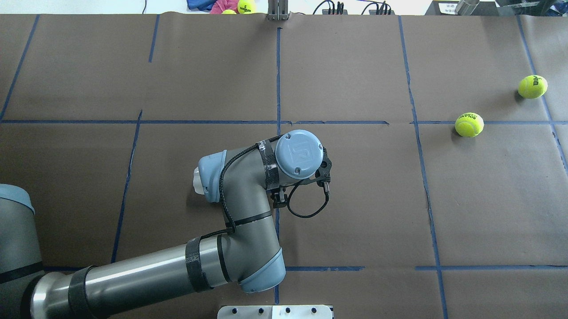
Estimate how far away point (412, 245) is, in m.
0.778
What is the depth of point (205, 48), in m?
0.987
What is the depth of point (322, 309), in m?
0.714
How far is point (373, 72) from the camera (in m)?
0.968
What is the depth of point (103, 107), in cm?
90.6
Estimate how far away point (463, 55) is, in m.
0.984
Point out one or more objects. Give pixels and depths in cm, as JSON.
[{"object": "Roland Garros tennis ball", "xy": [467, 124], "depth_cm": 83.6}, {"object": "Wilson yellow tennis ball", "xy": [531, 86], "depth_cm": 89.0}, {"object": "pink cloth", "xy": [220, 5], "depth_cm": 115.8}, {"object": "spare yellow tennis ball", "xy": [244, 6], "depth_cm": 112.3}, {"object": "blue cloth", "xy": [193, 5], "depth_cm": 117.6}]
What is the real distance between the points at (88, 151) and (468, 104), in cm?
110.1
